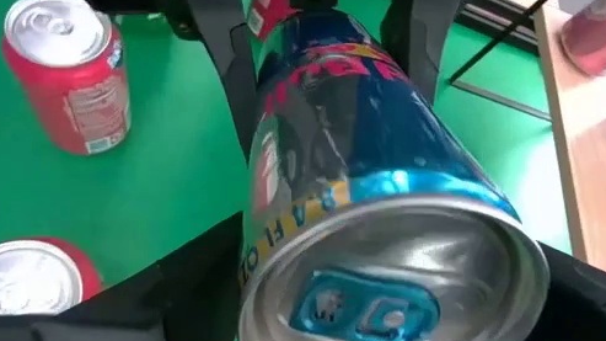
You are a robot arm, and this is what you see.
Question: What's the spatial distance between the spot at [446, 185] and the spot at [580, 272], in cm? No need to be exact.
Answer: 3 cm

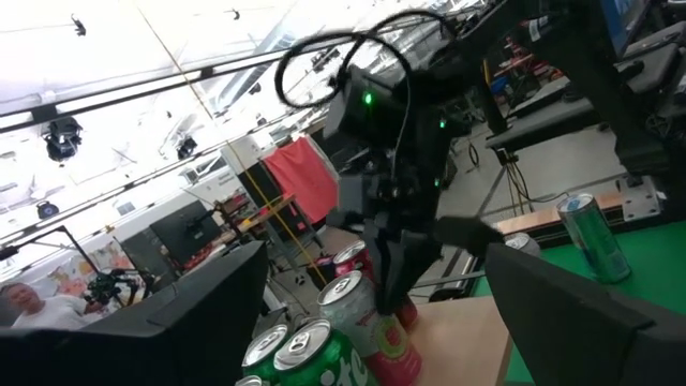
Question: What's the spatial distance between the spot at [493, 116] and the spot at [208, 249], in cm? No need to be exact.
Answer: 284 cm

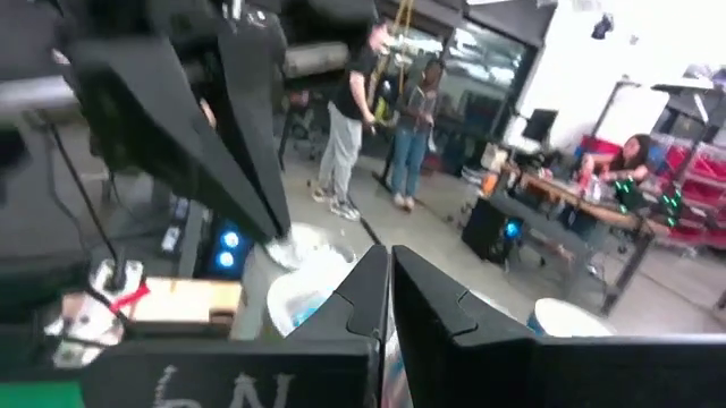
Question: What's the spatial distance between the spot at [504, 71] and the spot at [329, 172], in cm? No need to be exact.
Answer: 302 cm

